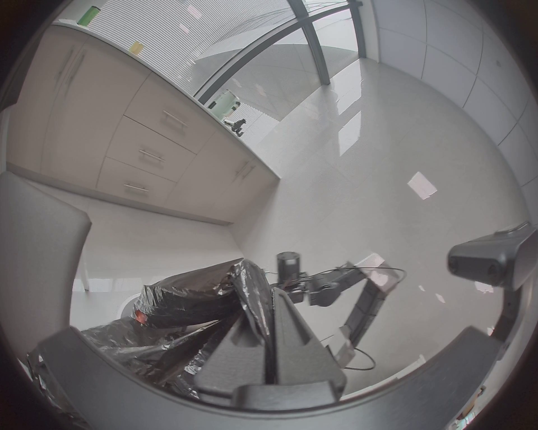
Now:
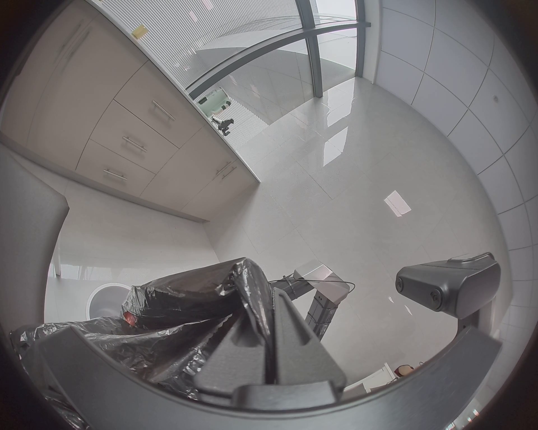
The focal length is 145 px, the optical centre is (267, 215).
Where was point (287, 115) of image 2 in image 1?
[297, 108]
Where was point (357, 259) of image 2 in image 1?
[388, 247]
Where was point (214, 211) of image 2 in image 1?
[237, 213]
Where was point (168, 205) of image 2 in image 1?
[192, 212]
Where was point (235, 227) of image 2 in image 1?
[260, 226]
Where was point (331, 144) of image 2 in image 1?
[346, 131]
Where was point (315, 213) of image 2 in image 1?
[340, 203]
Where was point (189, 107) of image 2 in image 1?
[201, 112]
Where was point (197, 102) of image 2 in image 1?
[208, 107]
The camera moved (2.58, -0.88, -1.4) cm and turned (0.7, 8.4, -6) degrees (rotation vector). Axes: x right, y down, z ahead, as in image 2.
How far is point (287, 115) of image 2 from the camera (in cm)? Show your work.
Match in image 1: (297, 108)
Lens distortion: too large to triangulate
Depth: about 148.5 cm
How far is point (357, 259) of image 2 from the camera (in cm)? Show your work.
Match in image 1: (388, 247)
Lens distortion: too large to triangulate
Depth: about 98.0 cm
